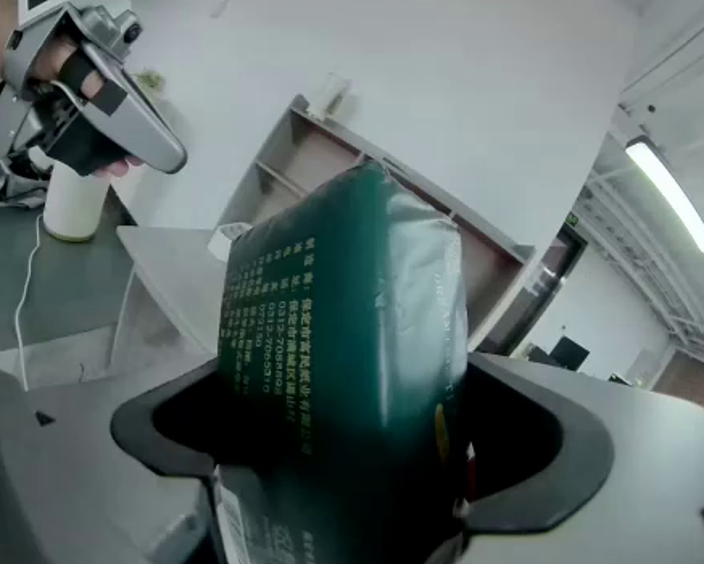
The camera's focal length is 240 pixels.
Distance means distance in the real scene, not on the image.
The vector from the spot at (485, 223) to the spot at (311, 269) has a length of 806mm.
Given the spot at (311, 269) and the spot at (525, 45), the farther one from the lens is the spot at (525, 45).
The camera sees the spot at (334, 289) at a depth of 68mm.
